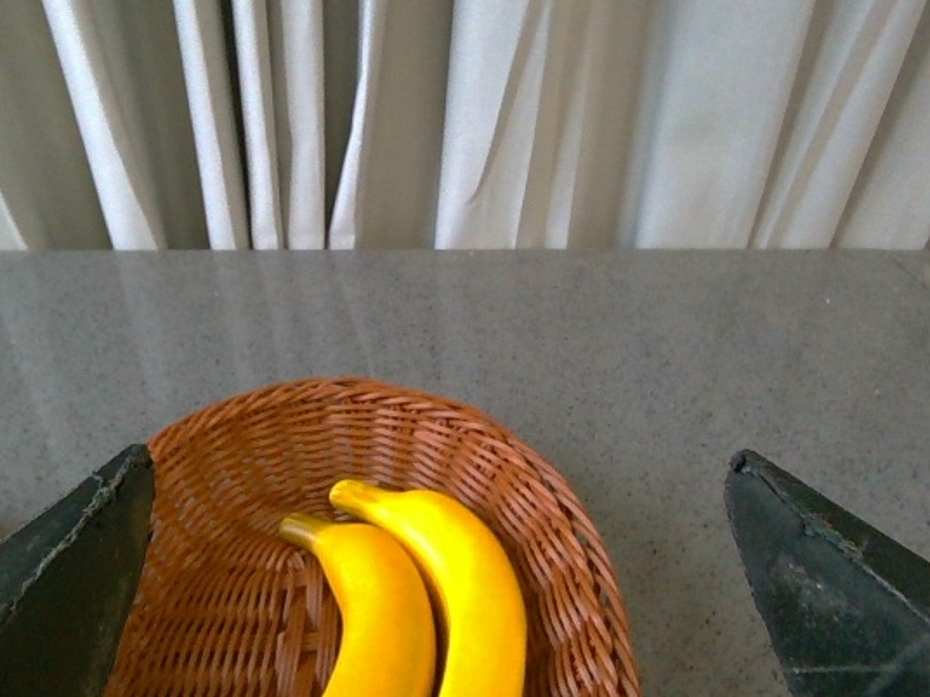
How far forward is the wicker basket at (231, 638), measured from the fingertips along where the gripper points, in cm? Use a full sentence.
In the pointing direction, the distance still to close between the jaws and the wicker basket at (231, 638) is 12.0 cm.
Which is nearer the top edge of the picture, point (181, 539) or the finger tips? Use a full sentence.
The finger tips are nearer the top of the picture than point (181, 539).
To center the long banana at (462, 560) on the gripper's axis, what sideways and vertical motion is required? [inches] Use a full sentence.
In the tool frame, pointing the fingers straight at the long banana at (462, 560) calls for a shift of 1.0 in right and 6.5 in down.
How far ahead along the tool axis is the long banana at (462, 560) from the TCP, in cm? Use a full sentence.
The remaining forward travel before the fingers are even with the long banana at (462, 560) is 12.4 cm.
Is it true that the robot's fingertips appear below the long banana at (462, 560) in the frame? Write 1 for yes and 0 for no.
0.
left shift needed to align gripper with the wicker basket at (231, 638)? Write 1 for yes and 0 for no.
1
